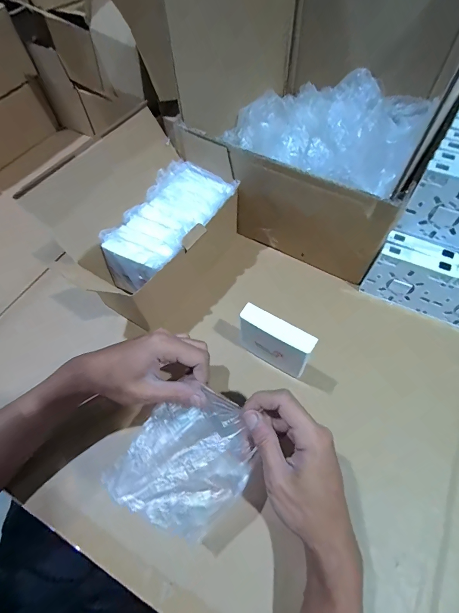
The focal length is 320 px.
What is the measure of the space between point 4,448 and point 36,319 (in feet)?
0.650

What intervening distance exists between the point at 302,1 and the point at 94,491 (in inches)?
28.83

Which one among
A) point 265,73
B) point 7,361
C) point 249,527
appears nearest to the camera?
point 249,527

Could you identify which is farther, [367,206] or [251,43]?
[251,43]

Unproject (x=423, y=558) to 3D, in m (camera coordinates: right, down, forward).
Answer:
(0.186, 0.241, 0.308)

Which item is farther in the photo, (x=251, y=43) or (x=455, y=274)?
(x=251, y=43)

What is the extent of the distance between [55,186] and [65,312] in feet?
0.579

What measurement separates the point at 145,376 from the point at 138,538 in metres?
0.165

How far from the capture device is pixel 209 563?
311 mm

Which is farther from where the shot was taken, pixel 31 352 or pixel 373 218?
pixel 31 352

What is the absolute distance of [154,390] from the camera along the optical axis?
1.012 feet

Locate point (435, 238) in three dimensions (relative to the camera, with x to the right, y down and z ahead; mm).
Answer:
(252, -84, 395)

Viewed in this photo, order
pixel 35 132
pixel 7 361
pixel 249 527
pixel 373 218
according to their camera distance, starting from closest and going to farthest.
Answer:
pixel 249 527
pixel 373 218
pixel 7 361
pixel 35 132

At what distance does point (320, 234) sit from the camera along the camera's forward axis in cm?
44.1

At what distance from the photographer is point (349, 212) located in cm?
37.9

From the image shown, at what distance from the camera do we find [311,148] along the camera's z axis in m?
0.455

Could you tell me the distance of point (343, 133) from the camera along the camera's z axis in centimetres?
45.7

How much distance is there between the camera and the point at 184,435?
30.0 cm

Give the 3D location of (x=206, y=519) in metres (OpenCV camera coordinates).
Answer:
(-0.020, 0.186, 0.281)

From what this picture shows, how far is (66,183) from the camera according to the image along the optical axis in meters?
0.363

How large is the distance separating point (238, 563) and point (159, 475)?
0.125m

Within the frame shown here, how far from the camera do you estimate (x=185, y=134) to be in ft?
1.433

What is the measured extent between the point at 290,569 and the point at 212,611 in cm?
9.0
